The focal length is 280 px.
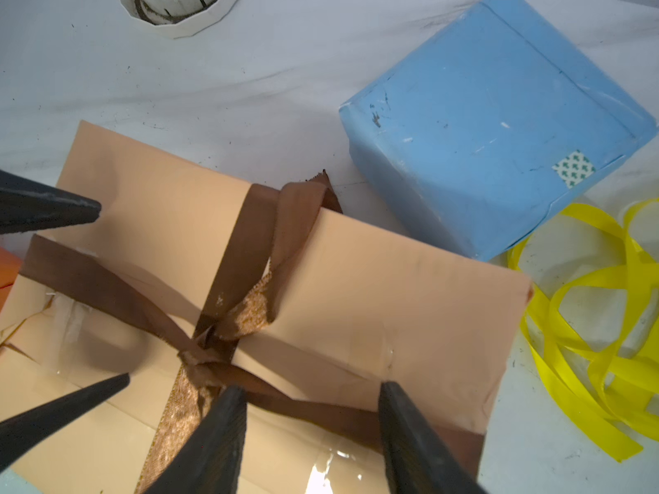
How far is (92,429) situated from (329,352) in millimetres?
112

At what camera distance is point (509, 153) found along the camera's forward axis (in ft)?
0.583

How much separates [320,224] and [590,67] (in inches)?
7.77

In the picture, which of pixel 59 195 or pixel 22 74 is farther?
pixel 22 74

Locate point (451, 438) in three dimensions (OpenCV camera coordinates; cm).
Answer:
(4.4, 6.5, 10.7)

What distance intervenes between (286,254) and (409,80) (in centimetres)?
14.9

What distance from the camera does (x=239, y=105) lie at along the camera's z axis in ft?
0.952

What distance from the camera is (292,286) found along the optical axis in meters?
0.120

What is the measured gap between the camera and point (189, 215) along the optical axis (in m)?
0.127

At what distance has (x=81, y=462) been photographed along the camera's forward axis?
0.116 m

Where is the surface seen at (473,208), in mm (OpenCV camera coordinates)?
(87, -22, 176)

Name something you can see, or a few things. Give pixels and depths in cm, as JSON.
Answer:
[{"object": "light blue box", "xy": [496, 129], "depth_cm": 18.1}, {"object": "knot", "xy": [208, 359], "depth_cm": 11.6}, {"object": "loose yellow ribbon", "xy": [624, 320], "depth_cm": 20.5}]

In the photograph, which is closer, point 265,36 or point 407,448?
point 407,448

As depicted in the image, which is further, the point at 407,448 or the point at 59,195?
the point at 59,195

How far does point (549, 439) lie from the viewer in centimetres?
22.3

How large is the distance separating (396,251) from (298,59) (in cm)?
26.4

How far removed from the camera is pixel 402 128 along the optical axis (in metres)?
0.187

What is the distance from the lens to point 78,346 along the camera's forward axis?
0.124 meters
